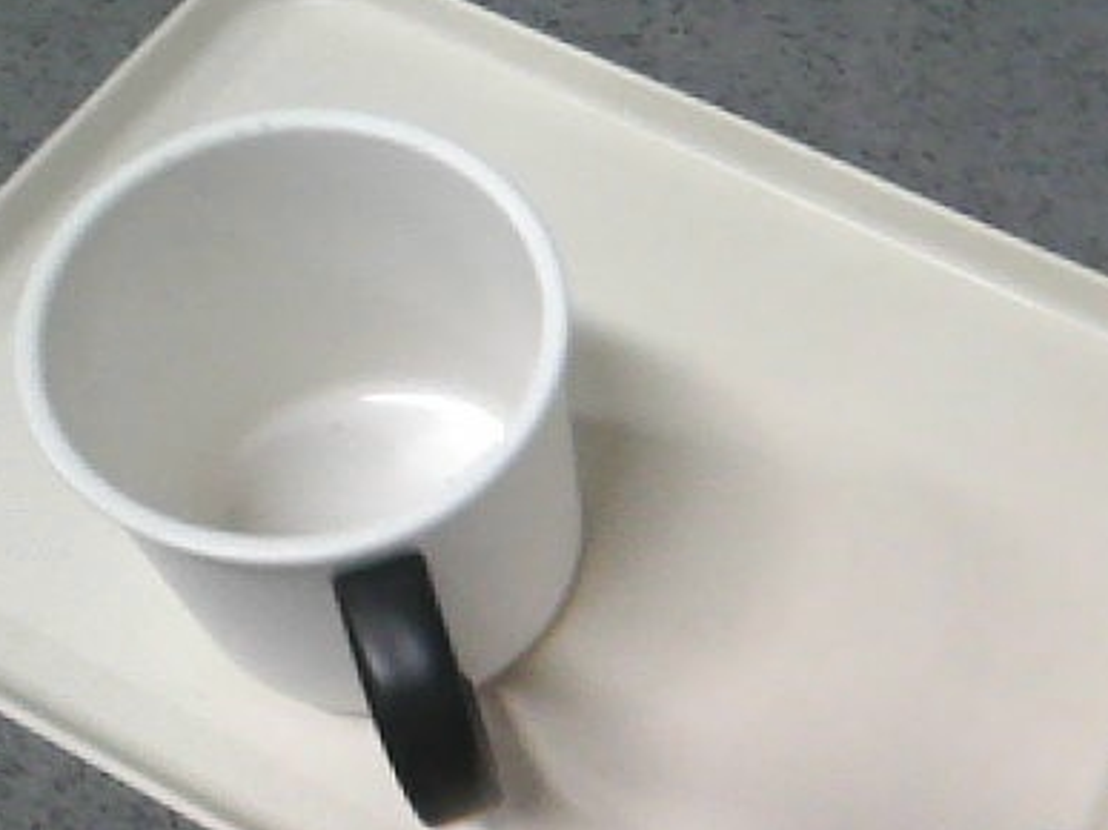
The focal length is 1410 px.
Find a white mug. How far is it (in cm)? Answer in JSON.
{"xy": [293, 327], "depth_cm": 30.9}
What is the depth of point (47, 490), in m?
0.328
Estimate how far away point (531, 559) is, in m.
0.276
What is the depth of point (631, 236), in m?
0.369
